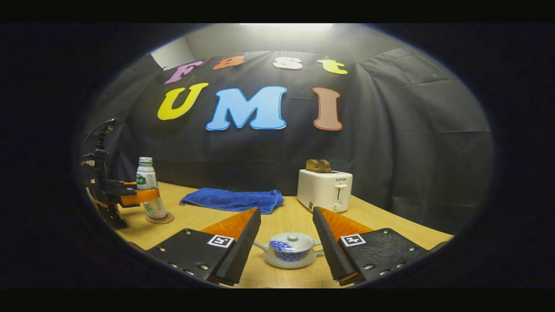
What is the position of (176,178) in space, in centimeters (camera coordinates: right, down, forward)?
(-57.4, 8.0, 56.6)

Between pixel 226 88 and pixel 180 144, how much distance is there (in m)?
0.427

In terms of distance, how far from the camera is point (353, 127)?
0.570 m

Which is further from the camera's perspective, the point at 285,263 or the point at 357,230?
the point at 285,263

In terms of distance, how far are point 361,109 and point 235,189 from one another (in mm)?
828

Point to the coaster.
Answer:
(159,218)

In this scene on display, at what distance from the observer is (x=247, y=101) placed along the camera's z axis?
0.544 m

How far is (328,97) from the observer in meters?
0.553

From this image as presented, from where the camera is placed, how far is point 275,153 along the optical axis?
1.896 feet

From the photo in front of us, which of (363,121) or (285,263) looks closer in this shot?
(285,263)

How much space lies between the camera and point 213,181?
0.581 meters

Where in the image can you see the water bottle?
(147, 172)

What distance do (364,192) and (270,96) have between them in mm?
731

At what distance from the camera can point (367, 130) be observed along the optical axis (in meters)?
0.547

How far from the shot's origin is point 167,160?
531 millimetres

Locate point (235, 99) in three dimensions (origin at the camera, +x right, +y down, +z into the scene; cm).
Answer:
(-21.0, -37.5, 54.0)

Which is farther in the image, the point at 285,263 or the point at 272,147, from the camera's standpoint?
the point at 272,147

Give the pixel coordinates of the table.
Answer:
(282, 216)

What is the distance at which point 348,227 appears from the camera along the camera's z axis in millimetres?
88

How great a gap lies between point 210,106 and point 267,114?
1.033ft
